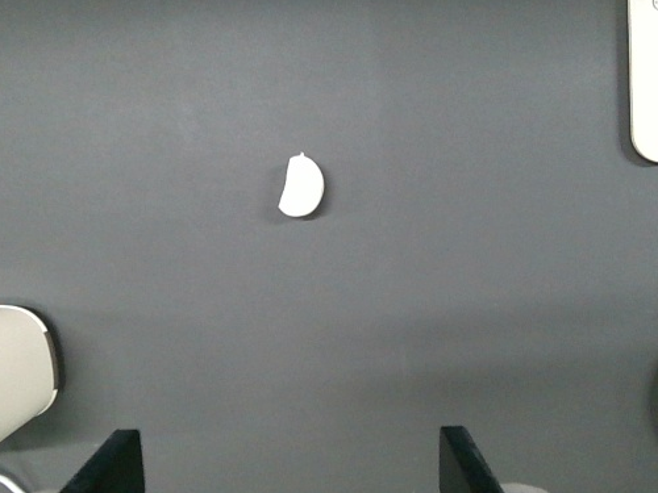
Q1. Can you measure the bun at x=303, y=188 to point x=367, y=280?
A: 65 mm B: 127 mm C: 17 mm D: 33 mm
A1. B

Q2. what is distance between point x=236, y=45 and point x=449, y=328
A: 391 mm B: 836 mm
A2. A

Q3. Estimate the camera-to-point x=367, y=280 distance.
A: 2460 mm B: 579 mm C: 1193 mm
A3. B

